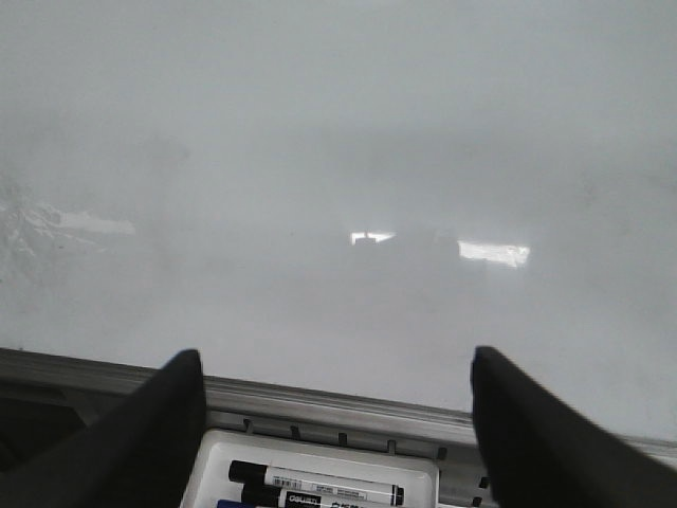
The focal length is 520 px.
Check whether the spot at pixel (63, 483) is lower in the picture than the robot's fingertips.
yes

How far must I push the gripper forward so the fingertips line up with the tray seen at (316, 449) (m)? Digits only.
0.244

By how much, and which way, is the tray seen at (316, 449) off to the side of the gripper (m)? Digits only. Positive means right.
-0.018

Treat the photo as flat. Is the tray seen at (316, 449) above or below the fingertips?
below

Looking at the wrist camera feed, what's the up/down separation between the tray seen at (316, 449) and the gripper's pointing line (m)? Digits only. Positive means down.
0.239

